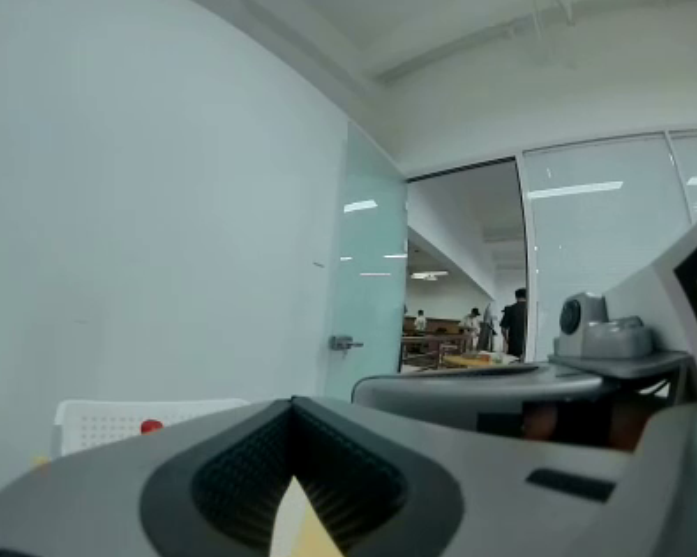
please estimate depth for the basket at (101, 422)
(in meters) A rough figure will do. About 0.29 meters from the camera.
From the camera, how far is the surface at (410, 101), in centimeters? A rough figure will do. Close to 227 centimeters.
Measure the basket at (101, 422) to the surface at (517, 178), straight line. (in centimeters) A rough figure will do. Around 239 centimeters, point to point.
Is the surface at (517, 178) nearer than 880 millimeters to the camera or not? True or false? false
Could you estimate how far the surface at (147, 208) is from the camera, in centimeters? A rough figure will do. 73 centimeters or so.
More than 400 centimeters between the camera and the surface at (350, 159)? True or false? false
